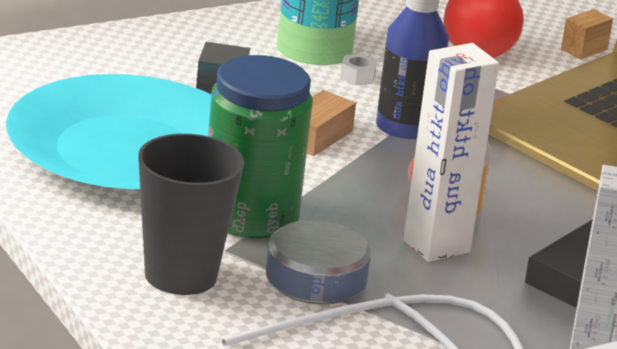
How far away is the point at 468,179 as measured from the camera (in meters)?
2.05

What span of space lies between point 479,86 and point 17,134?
1.409ft

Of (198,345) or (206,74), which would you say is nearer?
(198,345)

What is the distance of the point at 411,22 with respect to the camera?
7.304 ft

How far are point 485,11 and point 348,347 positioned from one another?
55.4 centimetres

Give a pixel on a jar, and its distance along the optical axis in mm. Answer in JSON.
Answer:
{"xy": [264, 137], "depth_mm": 2029}

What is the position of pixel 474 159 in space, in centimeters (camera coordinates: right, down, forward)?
(13.9, -1.2, 204.7)

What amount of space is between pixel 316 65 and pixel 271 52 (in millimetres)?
49

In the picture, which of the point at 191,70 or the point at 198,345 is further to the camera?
the point at 191,70

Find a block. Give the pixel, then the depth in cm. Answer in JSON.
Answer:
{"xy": [586, 33], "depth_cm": 245.1}

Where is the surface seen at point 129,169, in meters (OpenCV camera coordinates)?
(-0.158, -0.004, 2.162)

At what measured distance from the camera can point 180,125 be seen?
7.352ft

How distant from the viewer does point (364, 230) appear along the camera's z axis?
2.11 metres

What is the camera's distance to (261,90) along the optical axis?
202.2cm

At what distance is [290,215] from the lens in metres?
2.08

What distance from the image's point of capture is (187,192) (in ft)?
6.35

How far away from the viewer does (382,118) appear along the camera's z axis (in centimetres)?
227.5

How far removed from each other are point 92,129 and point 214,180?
245mm

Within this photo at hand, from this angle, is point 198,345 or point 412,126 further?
point 412,126
